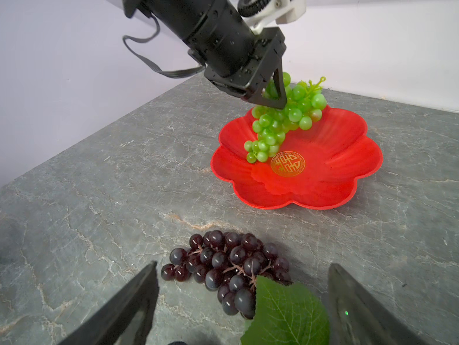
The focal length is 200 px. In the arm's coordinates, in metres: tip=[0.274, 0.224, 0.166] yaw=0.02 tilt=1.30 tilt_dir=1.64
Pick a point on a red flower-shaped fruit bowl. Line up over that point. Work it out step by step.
Red flower-shaped fruit bowl: at (337, 152)
Going straight down, the gripper lands at: (260, 318)
Error right in the picture ≈ 0.142 m
Error up in the picture ≈ 0.217 m
Picture right, in the arm's axes = (cos(yaw), sin(yaw)) = (cos(0.02), sin(0.02)) = (1.000, 0.020)
Picture up, in the arm's axes = (-sin(yaw), cos(yaw)) = (-0.020, 1.000)
Move = error right × picture right + error up × picture up = 0.142 × (1.000, 0.020) + 0.217 × (-0.020, 1.000) = (0.138, 0.220) m
Goal = tip + move = (0.274, 0.224) + (0.138, 0.220) = (0.412, 0.444) m
Distance to move = √(0.138² + 0.220²) = 0.260 m
Lined up before the move (within 0.02 m)? 0.260 ≥ 0.02, so no
